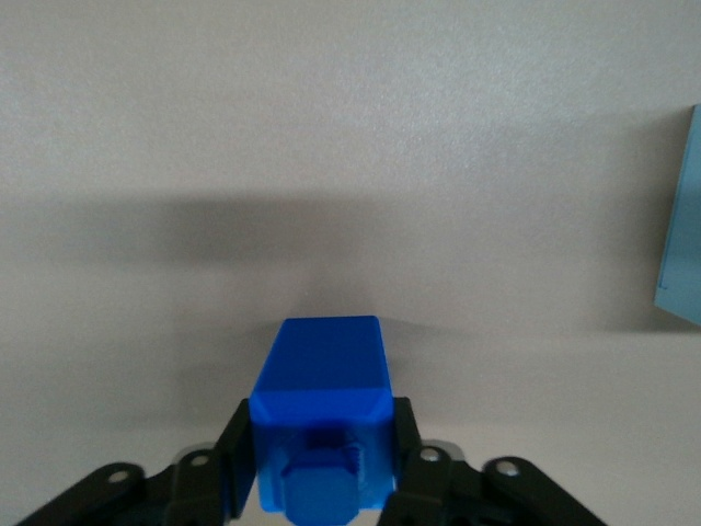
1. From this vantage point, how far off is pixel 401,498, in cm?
It's about 8.3 centimetres away.
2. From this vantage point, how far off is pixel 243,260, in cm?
It's about 19.0 centimetres away.
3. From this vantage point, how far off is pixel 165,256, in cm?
It's about 18.9 centimetres away.
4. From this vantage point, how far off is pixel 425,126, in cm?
It's about 17.8 centimetres away.
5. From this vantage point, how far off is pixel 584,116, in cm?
It's about 17.8 centimetres away.
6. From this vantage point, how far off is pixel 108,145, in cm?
It's about 17.8 centimetres away.
